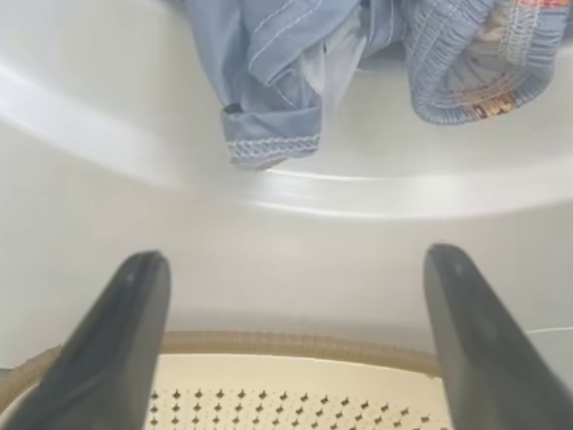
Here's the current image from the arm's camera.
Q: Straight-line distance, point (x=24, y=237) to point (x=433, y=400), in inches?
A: 9.1
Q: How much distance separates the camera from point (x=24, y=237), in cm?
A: 30.5
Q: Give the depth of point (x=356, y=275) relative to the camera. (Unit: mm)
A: 341
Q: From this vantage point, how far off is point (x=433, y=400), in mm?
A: 368
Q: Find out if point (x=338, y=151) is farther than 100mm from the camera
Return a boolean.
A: true
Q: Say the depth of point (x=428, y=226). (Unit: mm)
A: 307
